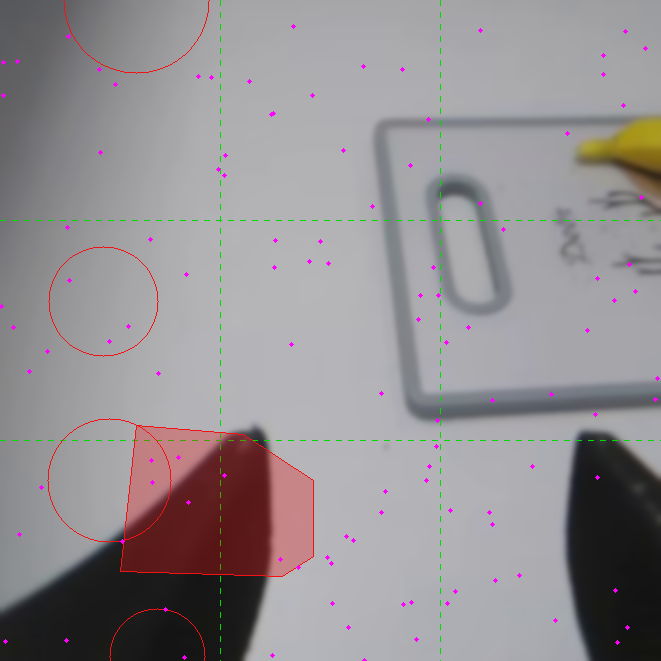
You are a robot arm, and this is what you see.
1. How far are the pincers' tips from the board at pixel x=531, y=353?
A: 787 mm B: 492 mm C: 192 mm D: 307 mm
D
